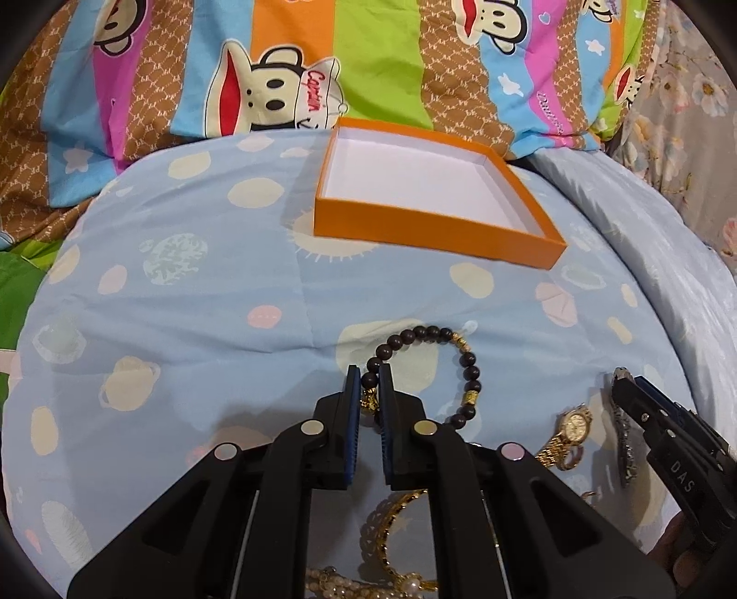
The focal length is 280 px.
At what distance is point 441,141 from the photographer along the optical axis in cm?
31.9

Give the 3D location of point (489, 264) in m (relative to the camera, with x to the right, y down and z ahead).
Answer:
(0.094, -0.027, 0.204)

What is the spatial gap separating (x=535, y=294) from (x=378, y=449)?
0.540ft

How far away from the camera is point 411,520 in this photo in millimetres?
95

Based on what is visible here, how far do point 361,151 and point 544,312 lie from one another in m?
0.252

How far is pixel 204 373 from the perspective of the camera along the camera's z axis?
12.2cm

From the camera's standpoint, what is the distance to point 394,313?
0.162 m

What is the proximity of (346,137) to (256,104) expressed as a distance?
0.147m

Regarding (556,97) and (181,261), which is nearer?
(181,261)

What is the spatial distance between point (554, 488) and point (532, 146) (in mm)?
527

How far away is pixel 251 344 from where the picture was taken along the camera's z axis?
0.136 meters

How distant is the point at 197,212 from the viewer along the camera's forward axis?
0.193 m

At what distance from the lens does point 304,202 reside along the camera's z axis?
217 millimetres

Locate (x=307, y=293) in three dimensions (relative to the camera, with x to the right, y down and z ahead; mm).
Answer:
(-35, -3, 162)

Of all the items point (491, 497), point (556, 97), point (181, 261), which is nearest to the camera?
point (491, 497)

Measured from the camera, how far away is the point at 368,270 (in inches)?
7.05

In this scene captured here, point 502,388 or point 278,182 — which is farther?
point 278,182

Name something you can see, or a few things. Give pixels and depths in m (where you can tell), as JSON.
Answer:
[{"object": "dark bead bracelet", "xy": [470, 364]}, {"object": "striped cartoon quilt", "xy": [369, 60], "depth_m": 0.322}]
